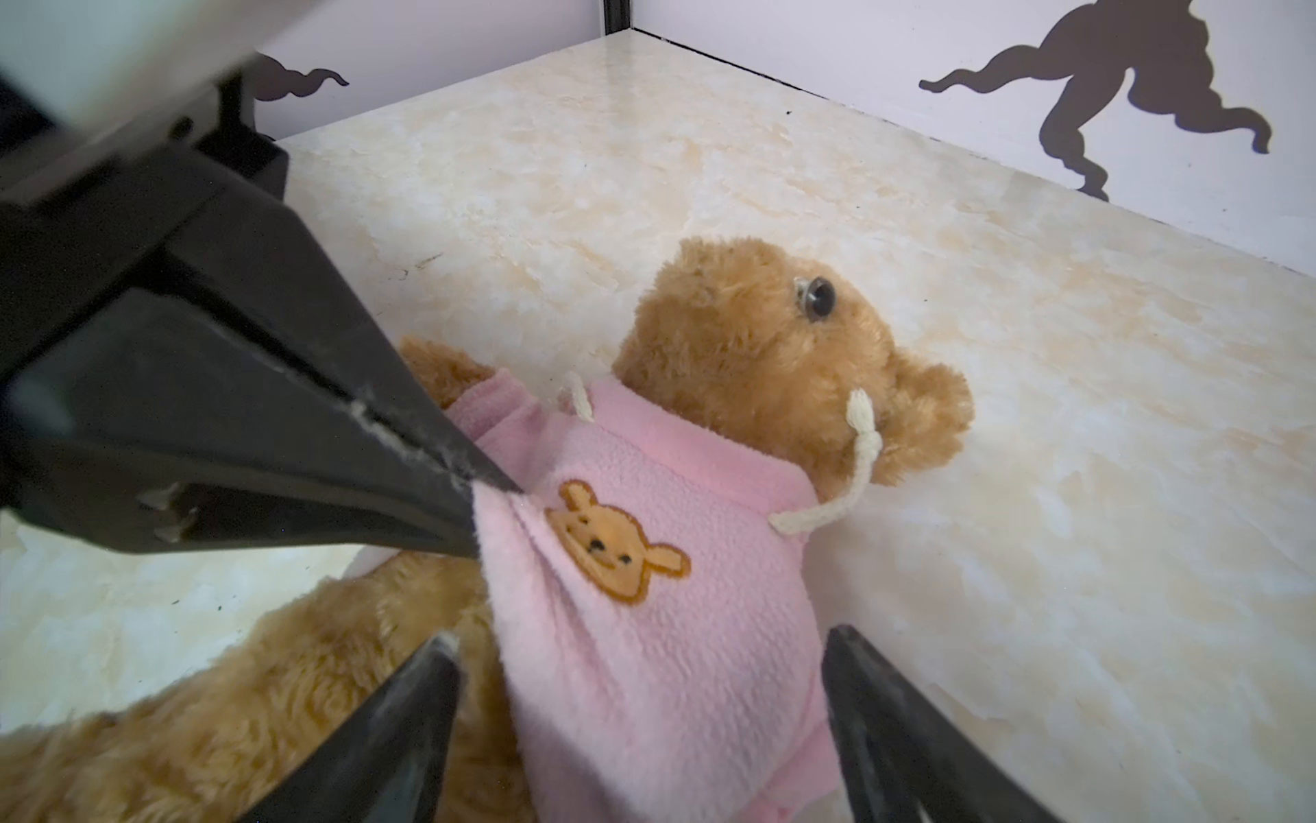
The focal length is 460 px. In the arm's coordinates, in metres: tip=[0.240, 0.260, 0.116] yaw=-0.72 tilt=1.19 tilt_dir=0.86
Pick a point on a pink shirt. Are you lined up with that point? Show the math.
Pink shirt: at (662, 642)
Where the gripper would land if lowered straight down: (633, 653)
Gap right in the image: about 0.006 m
Gap up in the image: about 0.002 m
Image right, in the arm's axes = (cos(yaw), sin(yaw)) = (cos(-0.72), sin(-0.72)) = (0.752, -0.659)
Image up, in the arm's axes = (-sin(yaw), cos(yaw)) = (0.659, 0.752)
Move = gap right * image right + gap up * image up = 0.006 * (0.752, -0.659) + 0.002 * (0.659, 0.752) = (0.006, -0.002) m
Target = tip + move = (0.240, 0.260) + (0.006, -0.002) = (0.246, 0.258) m
Length of the move = sqrt(0.006^2 + (-0.002)^2) = 0.006 m
Lined up (within 0.02 m)? 0.006 < 0.02, so yes
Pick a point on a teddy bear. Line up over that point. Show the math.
Teddy bear: at (770, 357)
Where the gripper would land if lowered straight down: (633, 653)
Gap right in the image: about 0.046 m
Gap up in the image: about 0.087 m
Image right, in the arm's axes = (cos(yaw), sin(yaw)) = (cos(-0.72), sin(-0.72)) = (0.752, -0.659)
Image up, in the arm's axes = (-sin(yaw), cos(yaw)) = (0.659, 0.752)
Move = gap right * image right + gap up * image up = 0.046 * (0.752, -0.659) + 0.087 * (0.659, 0.752) = (0.092, 0.035) m
Target = tip + move = (0.240, 0.260) + (0.092, 0.035) = (0.332, 0.295) m
Length of the move = sqrt(0.092^2 + 0.035^2) = 0.098 m
Lined up already (within 0.02 m)? 0.098 >= 0.02, so no
